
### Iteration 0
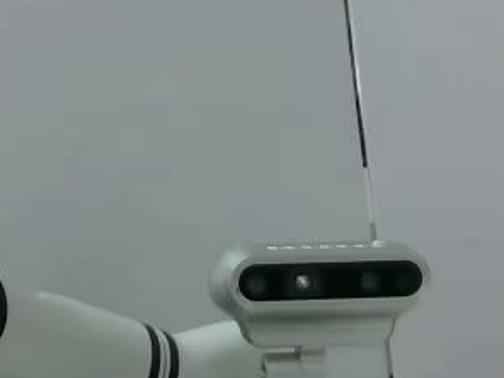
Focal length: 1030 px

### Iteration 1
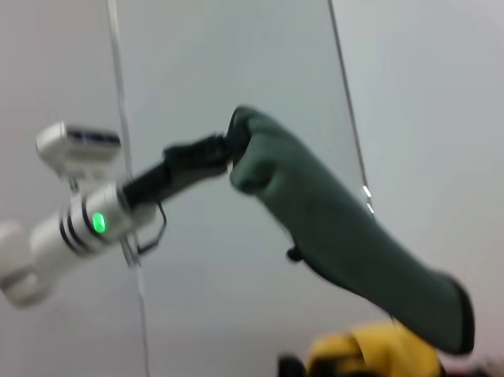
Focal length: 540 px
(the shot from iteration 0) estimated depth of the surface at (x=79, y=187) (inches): 30.1

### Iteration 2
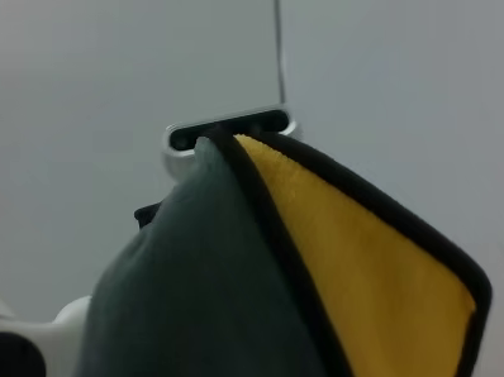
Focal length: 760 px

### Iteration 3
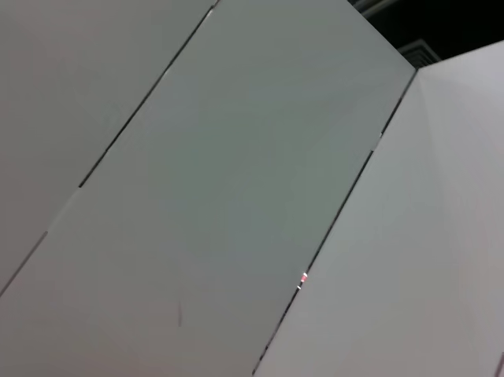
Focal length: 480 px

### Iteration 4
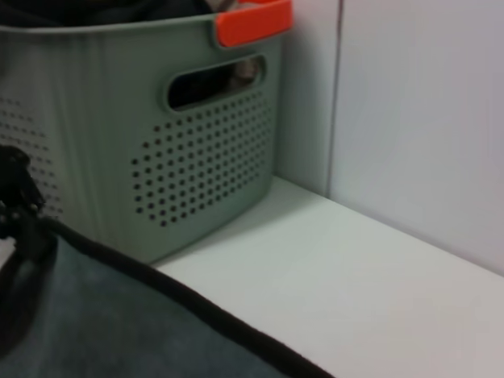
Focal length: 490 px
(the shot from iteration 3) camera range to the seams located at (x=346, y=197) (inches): 34.3

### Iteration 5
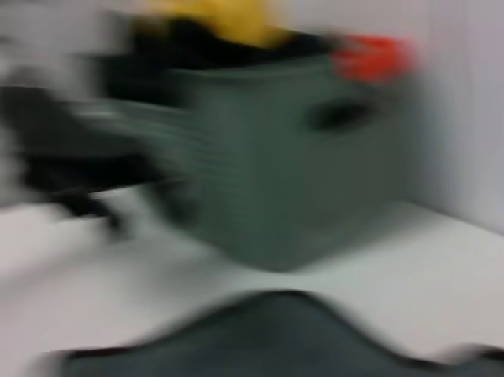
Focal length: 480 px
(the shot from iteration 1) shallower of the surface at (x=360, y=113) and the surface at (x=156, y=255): surface at (x=156, y=255)
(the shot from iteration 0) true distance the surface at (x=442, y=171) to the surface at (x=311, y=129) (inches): 3.9
